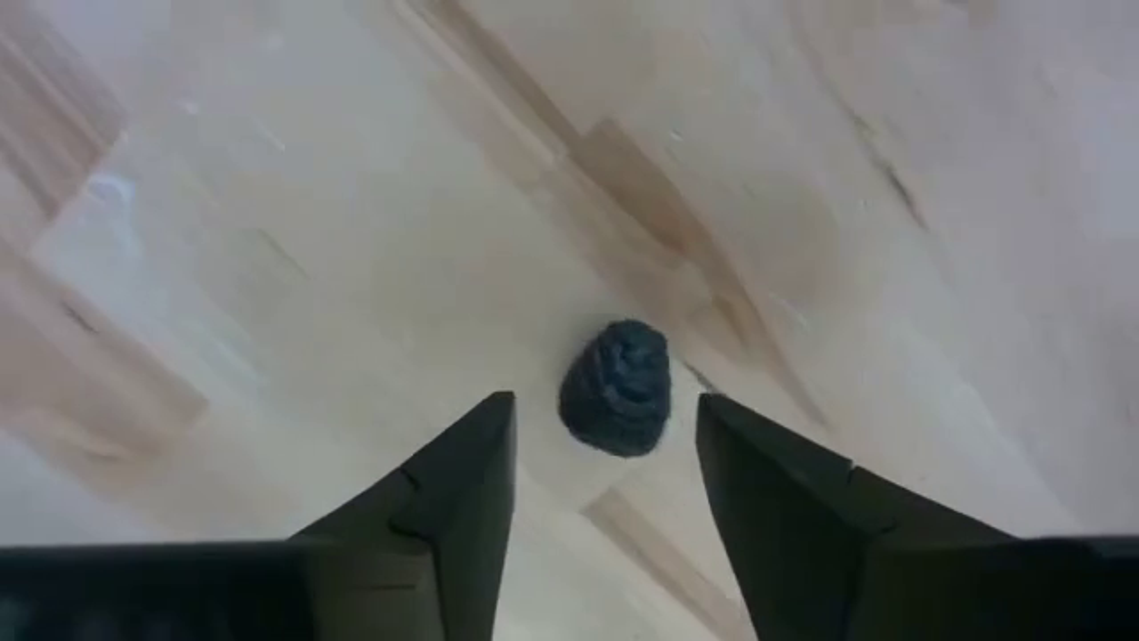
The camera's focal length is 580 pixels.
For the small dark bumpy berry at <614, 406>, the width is 2.3 centimeters.
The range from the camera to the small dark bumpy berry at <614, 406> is 11.9 centimeters.
